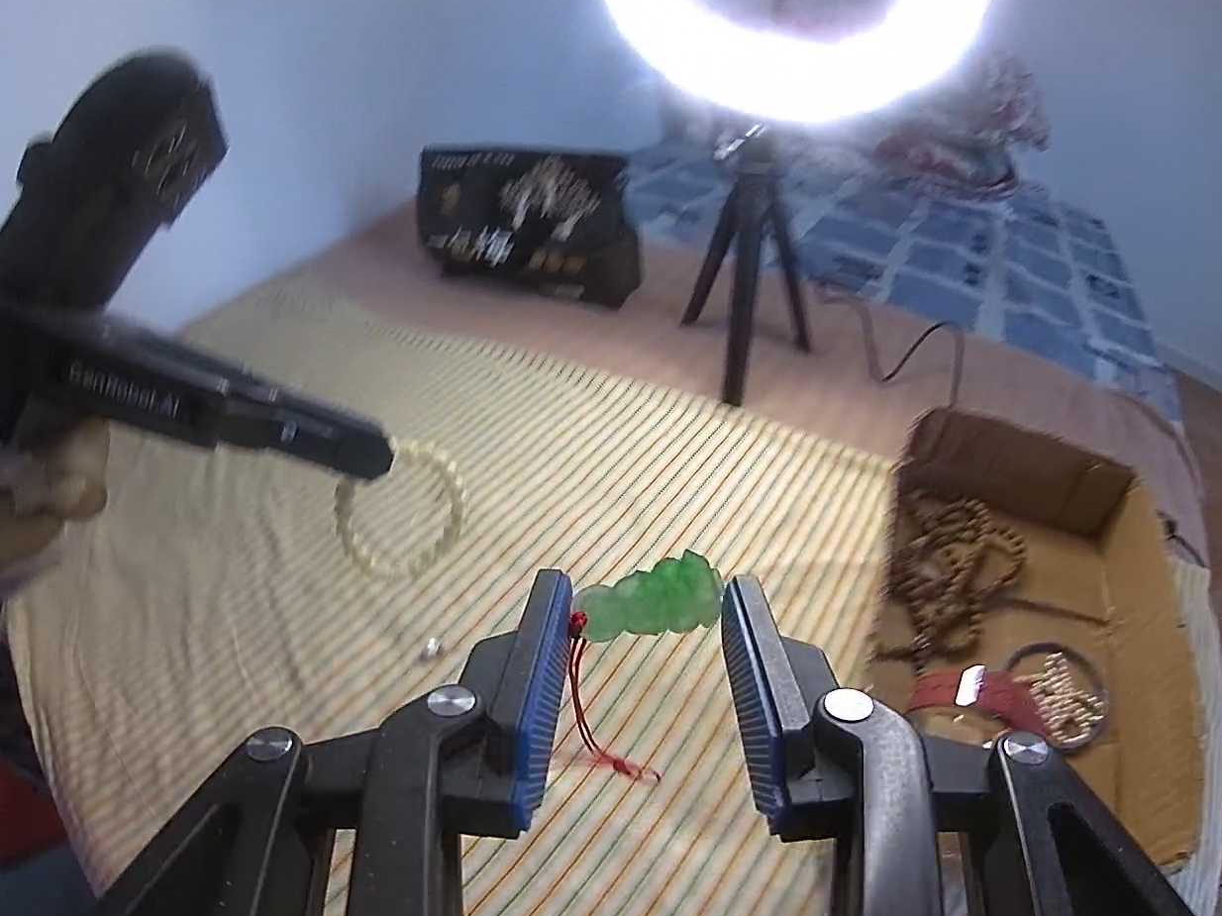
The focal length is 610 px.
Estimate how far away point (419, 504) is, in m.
0.357
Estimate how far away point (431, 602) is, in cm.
30.2
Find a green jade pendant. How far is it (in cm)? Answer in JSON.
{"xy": [674, 596], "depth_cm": 12.1}
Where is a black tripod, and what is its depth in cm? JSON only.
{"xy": [752, 203], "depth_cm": 41.2}
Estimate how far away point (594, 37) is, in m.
0.931
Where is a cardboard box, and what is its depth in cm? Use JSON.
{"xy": [1098, 591], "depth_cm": 28.8}
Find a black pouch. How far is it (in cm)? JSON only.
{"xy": [526, 216], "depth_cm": 54.3}
